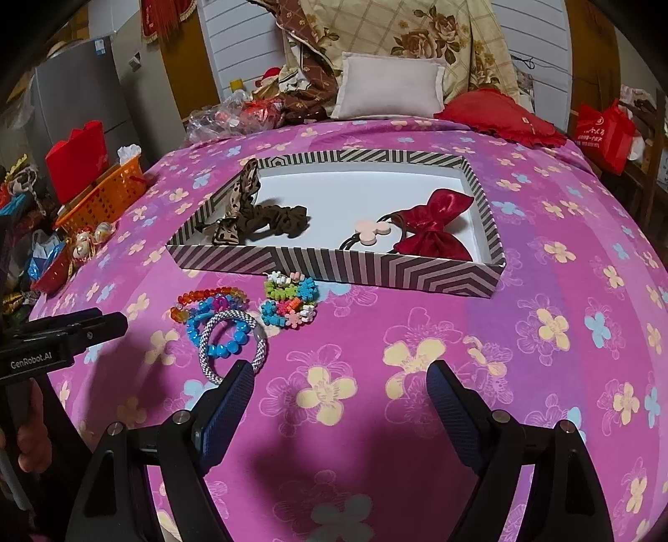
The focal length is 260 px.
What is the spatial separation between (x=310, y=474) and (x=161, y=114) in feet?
6.34

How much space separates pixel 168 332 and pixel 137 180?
61.8 centimetres

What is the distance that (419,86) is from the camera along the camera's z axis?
26.23 inches

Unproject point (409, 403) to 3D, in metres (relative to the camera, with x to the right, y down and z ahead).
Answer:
(0.045, 0.066, 0.144)

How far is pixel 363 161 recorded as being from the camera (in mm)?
336

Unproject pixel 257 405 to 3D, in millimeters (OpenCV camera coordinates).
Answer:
(-53, 73, 155)

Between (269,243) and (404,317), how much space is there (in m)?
0.16

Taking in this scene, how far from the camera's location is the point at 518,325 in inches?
6.42

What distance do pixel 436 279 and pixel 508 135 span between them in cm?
61.2

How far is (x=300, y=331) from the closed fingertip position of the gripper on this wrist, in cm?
6.8

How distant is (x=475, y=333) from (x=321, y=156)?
32.3 cm

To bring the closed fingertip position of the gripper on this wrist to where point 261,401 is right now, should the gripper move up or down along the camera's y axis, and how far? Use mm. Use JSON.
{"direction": "down", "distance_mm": 34}

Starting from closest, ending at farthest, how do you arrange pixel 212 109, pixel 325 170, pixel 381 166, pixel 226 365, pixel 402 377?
pixel 402 377 → pixel 226 365 → pixel 381 166 → pixel 325 170 → pixel 212 109

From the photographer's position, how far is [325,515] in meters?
0.10

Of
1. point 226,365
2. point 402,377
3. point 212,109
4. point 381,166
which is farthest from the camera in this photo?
point 212,109

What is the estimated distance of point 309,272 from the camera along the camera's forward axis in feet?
0.70

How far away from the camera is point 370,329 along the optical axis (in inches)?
7.20

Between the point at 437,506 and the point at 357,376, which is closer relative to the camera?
the point at 437,506

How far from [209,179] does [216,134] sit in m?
0.52

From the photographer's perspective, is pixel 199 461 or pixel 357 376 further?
pixel 357 376

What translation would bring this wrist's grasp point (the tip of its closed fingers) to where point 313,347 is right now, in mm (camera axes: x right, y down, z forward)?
(-17, 0, 50)

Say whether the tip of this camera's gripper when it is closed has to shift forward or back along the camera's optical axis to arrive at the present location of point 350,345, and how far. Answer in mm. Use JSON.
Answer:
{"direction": "forward", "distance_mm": 48}

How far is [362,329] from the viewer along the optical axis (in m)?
0.18

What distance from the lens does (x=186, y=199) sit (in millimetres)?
415

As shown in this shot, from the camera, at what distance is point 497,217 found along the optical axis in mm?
252

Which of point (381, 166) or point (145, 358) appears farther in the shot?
point (381, 166)

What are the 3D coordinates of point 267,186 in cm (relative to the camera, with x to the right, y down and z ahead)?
(-10.7, -16.9, 36.3)
